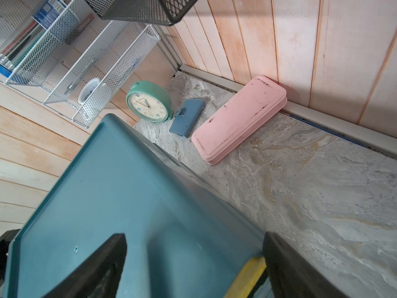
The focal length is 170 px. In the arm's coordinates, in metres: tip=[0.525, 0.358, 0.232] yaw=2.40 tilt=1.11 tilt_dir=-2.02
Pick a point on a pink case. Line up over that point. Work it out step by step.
Pink case: pixel (240, 116)
Going straight down, the gripper lands at: (197, 241)
Gap right in the image ≈ 0.000 m
Gap up in the image ≈ 0.232 m
Image right, in the arm's axes = (cos(yaw), sin(yaw)) = (cos(2.40), sin(2.40)) = (-0.737, 0.675)
Image up, in the arm's axes = (-sin(yaw), cos(yaw)) = (-0.675, -0.737)
Move = gap right * image right + gap up * image up = 0.000 * (-0.737, 0.675) + 0.232 * (-0.675, -0.737) = (-0.157, -0.171) m
Target = tip + move = (0.525, 0.358) + (-0.157, -0.171) = (0.368, 0.187) m
Length of the move = sqrt((-0.157)^2 + (-0.171)^2) = 0.232 m
Already lined up (within 0.02 m)? 0.232 >= 0.02, so no
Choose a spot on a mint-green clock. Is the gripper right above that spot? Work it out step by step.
Mint-green clock: pixel (147, 104)
Going straight down, the gripper lands at: (197, 241)
Gap right in the image ≈ -0.239 m
Gap up in the image ≈ 0.340 m
Image right, in the arm's axes = (cos(yaw), sin(yaw)) = (cos(2.40), sin(2.40)) = (-0.737, 0.675)
Image up, in the arm's axes = (-sin(yaw), cos(yaw)) = (-0.675, -0.737)
Move = gap right * image right + gap up * image up = -0.239 * (-0.737, 0.675) + 0.340 * (-0.675, -0.737) = (-0.053, -0.412) m
Target = tip + move = (0.525, 0.358) + (-0.053, -0.412) = (0.472, -0.054) m
Length of the move = sqrt((-0.053)^2 + (-0.412)^2) = 0.415 m
Lined up (within 0.02 m)? 0.415 >= 0.02, so no
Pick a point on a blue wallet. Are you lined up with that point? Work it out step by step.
Blue wallet: pixel (187, 117)
Going straight down, the gripper lands at: (197, 241)
Gap right in the image ≈ -0.147 m
Gap up in the image ≈ 0.305 m
Image right, in the arm's axes = (cos(yaw), sin(yaw)) = (cos(2.40), sin(2.40)) = (-0.737, 0.675)
Image up, in the arm's axes = (-sin(yaw), cos(yaw)) = (-0.675, -0.737)
Move = gap right * image right + gap up * image up = -0.147 * (-0.737, 0.675) + 0.305 * (-0.675, -0.737) = (-0.098, -0.324) m
Target = tip + move = (0.525, 0.358) + (-0.098, -0.324) = (0.427, 0.034) m
Length of the move = sqrt((-0.098)^2 + (-0.324)^2) = 0.338 m
Lined up (within 0.02 m)? 0.338 >= 0.02, so no
